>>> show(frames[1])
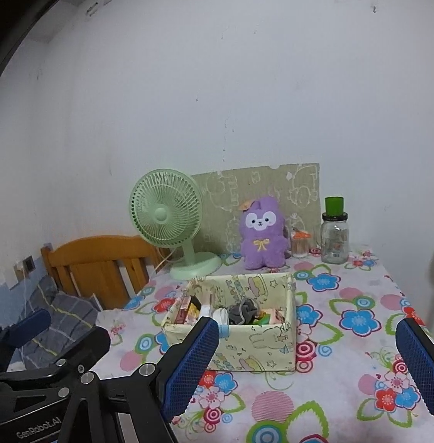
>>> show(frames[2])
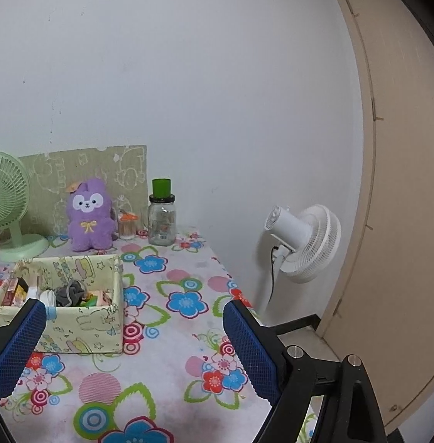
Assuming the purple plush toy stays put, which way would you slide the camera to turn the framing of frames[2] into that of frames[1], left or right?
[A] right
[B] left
[B] left

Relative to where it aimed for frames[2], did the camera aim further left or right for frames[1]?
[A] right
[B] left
[B] left

